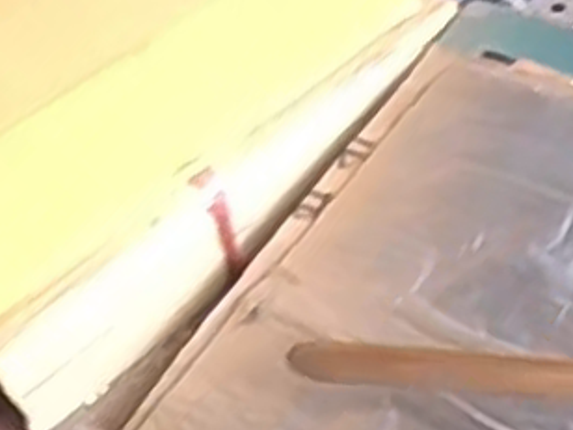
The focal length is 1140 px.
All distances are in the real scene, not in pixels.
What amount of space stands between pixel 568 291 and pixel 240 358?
133 millimetres

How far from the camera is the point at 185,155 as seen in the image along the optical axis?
19.61 inches

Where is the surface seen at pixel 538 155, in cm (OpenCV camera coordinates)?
(10.2, -2.5, 46.1)

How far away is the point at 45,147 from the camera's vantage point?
0.471 m

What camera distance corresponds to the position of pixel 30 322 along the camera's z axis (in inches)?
18.76

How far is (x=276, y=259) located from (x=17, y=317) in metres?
0.101

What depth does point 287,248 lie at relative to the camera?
19.25 inches

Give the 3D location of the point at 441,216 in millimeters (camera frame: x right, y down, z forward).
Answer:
(62, 0, 463)

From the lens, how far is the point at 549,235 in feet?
1.433

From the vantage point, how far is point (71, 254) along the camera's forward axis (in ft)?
1.587

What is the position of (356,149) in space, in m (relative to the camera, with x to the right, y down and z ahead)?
(0.031, -0.028, 0.512)

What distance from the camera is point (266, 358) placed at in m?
0.458

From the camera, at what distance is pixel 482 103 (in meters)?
0.495

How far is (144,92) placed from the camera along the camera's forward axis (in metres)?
0.481
